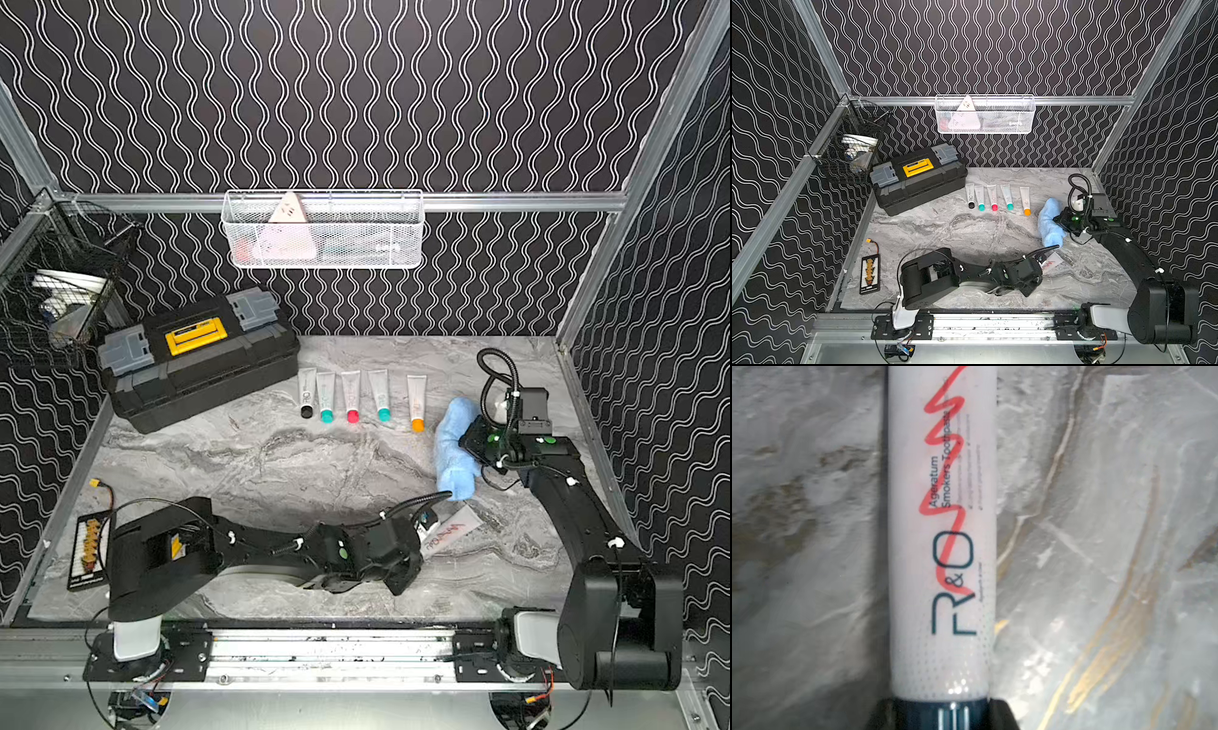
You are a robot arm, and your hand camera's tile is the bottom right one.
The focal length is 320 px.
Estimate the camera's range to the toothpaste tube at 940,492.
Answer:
0.103 meters
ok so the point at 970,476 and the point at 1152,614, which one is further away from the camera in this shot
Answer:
the point at 1152,614
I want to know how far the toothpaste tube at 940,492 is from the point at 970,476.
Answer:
0.011 meters
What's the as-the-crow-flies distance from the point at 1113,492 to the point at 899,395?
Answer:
0.094 meters
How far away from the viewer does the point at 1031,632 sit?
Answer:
0.121 meters
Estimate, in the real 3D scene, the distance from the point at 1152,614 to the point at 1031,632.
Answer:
0.050 meters
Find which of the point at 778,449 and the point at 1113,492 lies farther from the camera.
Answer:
the point at 1113,492
